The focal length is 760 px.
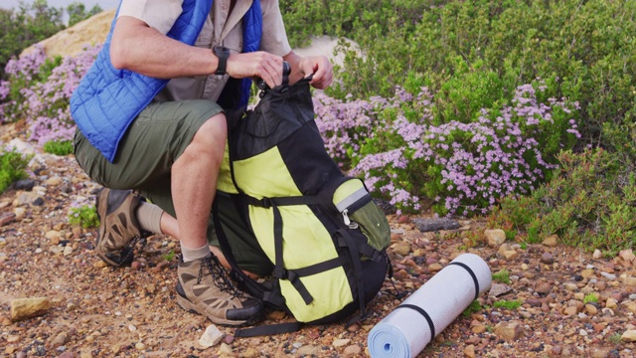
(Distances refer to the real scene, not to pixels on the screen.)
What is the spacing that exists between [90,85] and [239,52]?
0.79m

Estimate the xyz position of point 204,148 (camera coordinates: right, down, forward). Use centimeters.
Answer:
(-53, -14, 350)

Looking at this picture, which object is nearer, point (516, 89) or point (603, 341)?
point (603, 341)

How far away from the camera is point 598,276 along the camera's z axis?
390 centimetres

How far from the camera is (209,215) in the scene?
147 inches

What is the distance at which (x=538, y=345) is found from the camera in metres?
3.28

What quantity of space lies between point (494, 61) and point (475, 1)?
1675mm

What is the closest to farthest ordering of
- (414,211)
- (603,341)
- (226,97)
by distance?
(603,341) → (226,97) → (414,211)

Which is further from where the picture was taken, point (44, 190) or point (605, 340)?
point (44, 190)

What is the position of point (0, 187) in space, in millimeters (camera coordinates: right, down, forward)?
(-2324, 62, 5539)

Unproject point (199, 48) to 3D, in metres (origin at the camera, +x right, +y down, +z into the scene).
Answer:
(-0.56, -0.61, 3.54)

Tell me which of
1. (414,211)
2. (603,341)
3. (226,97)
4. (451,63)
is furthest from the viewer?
(451,63)

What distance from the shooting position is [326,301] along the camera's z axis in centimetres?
341

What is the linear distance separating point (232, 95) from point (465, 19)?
2.76 meters

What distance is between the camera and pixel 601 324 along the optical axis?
3.38 metres

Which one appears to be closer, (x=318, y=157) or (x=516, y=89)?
(x=318, y=157)

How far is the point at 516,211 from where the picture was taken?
14.6 feet

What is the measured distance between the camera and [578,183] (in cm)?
438

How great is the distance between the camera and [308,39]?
24.8ft

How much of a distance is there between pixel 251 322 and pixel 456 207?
1.68m

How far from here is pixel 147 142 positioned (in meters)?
3.63

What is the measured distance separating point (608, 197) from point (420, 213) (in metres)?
1.18

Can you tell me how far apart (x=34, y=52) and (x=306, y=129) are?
20.4ft
